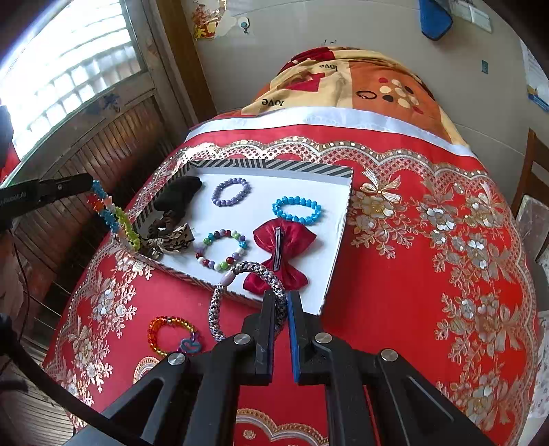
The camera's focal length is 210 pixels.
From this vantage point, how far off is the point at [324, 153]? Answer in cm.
approx. 34.3 cm
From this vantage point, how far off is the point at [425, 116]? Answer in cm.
approx. 32.2 cm
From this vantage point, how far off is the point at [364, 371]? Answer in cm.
approx. 6.4 cm
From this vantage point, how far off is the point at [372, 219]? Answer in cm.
approx. 27.2 cm
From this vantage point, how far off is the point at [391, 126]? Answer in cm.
approx. 31.6 cm
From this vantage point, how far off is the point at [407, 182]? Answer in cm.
approx. 29.5 cm
